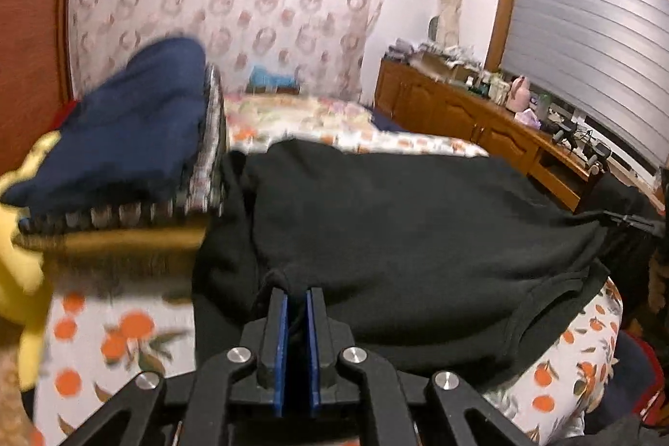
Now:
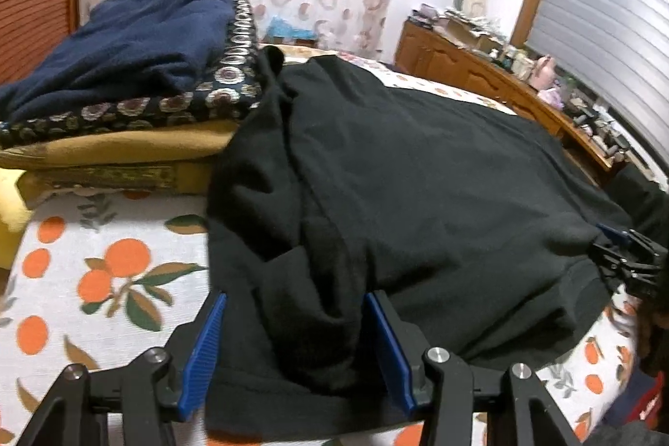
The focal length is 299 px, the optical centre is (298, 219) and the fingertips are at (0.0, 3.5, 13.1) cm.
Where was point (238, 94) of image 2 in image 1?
[207, 200]
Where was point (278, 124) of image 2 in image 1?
[241, 218]
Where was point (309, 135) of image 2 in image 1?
[269, 220]
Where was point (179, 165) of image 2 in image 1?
[169, 255]
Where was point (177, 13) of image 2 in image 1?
[155, 116]
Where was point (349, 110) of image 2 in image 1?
[307, 188]
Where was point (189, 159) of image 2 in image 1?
[176, 251]
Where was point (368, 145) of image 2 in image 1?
[322, 220]
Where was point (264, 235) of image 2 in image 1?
[234, 307]
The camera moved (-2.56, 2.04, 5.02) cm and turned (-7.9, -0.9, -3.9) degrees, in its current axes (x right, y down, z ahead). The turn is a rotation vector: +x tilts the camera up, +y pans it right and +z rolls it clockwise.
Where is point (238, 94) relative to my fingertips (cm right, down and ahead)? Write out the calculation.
In image 1: (207, 200)
Lens distortion: too large to triangulate
Depth by eye ~ 13.8 cm
Right of the camera ~ -3.0 cm
Down from the camera ~ -6.3 cm
From the fingertips = (right, down, depth) - fingertips = (-3.0, -6.3, 13.8) - (0.0, 3.5, 13.1) = (-3.0, -9.8, 0.7) cm
Is that point where the fingertips would close? no
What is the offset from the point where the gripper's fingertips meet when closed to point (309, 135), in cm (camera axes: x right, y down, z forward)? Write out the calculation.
In image 1: (269, 220)
Lens distortion: small
With the camera's turn undone = (269, 220) rotated by (7.9, 0.9, 3.9) degrees = (275, 177)
Shift in y = 177 - 135 = 42 px
Pixels from centre = 177 - 219 = -42 px
Depth = (focal length * move down - pixels from centre * move ahead) / shift = (299 * 2.04 - (-42) * 5.02) / 42 = (609.96 - (-210.84)) / 42 = 820.8 / 42 = 19.5 cm
Right of the camera ~ 0.7 cm
Down from the camera ~ -5.7 cm
From the fingertips = (right, down, depth) - fingertips = (0.7, -5.7, 19.5) - (0.0, 3.5, 13.1) = (0.7, -9.2, 6.4) cm
Is that point where the fingertips would close? no
